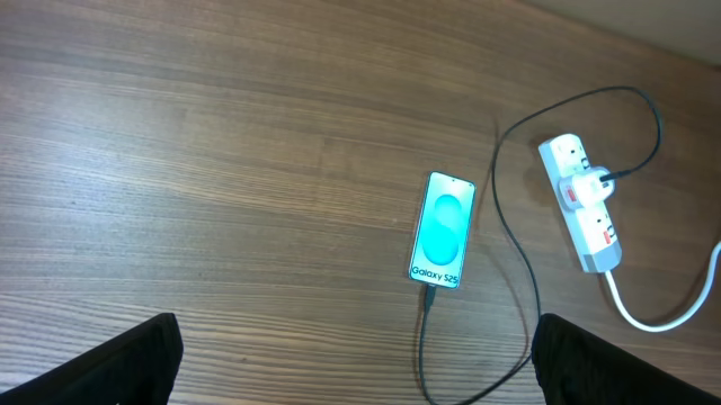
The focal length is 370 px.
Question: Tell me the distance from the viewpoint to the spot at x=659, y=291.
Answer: 23 inches

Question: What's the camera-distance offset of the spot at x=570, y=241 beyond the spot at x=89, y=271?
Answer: 7 inches

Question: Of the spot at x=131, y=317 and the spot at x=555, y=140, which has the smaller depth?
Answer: the spot at x=131, y=317

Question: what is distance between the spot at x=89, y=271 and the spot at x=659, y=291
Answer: 31 inches

